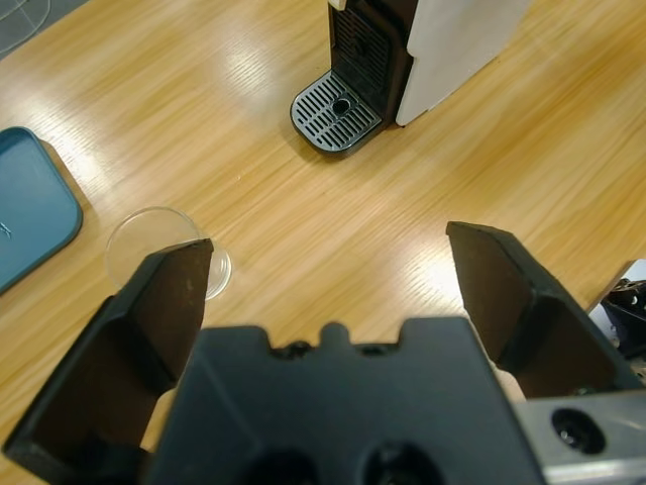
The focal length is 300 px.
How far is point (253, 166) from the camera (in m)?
0.335
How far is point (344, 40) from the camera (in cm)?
27.7
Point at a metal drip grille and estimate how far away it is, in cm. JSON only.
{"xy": [330, 115], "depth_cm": 31.9}
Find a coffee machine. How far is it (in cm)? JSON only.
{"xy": [402, 53], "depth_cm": 23.9}
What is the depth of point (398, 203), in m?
0.327
